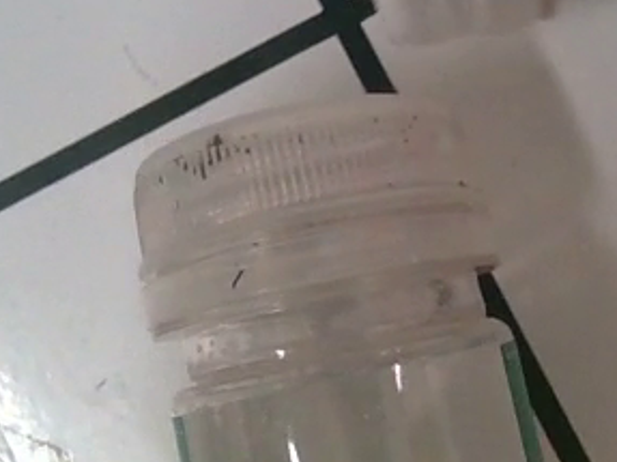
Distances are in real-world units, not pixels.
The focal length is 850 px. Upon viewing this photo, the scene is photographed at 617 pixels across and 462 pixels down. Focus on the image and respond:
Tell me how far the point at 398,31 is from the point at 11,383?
7.6 cm

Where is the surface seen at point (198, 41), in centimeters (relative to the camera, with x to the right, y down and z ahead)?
(-1.6, -2.7, 12.6)

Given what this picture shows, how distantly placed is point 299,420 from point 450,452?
18 millimetres

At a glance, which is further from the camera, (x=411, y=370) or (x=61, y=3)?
(x=61, y=3)

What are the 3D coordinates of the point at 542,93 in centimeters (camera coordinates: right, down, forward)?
(3.4, -2.0, 12.0)

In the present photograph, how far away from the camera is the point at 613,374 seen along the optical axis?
0.390 ft

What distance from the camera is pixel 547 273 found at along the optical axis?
12.0cm

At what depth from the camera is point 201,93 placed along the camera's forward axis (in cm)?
12.6

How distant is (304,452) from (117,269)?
0.046m

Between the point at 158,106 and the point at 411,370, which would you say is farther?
the point at 158,106

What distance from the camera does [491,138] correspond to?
12.1 centimetres

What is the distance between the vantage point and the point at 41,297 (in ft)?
0.424

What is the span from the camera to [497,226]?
0.397 feet

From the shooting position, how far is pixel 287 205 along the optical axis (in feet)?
0.307

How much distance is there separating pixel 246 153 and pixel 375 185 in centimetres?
1.4

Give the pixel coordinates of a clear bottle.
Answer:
[353, 443]

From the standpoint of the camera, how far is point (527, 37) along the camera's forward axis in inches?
4.74
